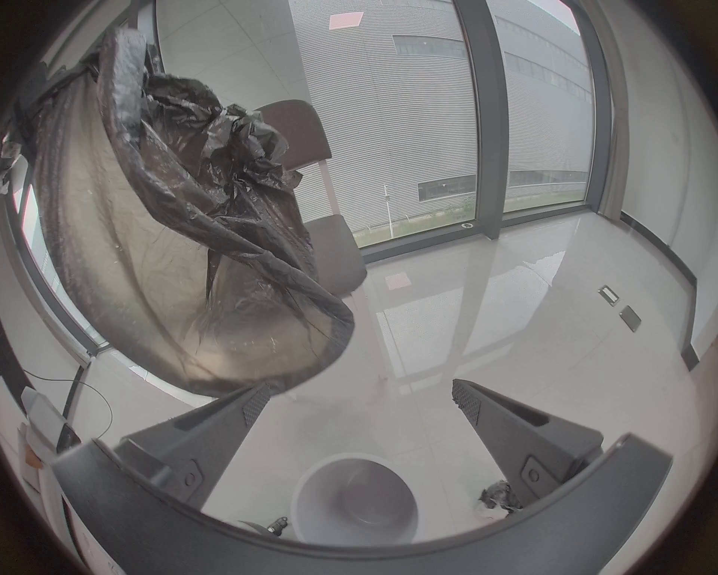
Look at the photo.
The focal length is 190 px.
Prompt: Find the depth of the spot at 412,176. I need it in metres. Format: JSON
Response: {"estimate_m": 0.90}

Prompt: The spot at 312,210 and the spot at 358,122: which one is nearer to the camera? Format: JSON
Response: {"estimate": "spot at 358,122"}

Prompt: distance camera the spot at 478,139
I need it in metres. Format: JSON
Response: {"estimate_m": 0.78}

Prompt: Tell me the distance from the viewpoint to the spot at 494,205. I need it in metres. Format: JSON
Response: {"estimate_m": 0.90}

